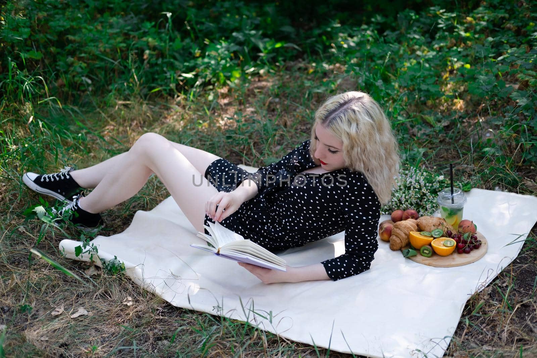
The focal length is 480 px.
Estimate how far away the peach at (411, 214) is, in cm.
299.2
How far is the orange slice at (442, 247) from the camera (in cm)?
268.0
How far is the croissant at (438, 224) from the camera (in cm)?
277.1
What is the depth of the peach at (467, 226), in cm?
280.7
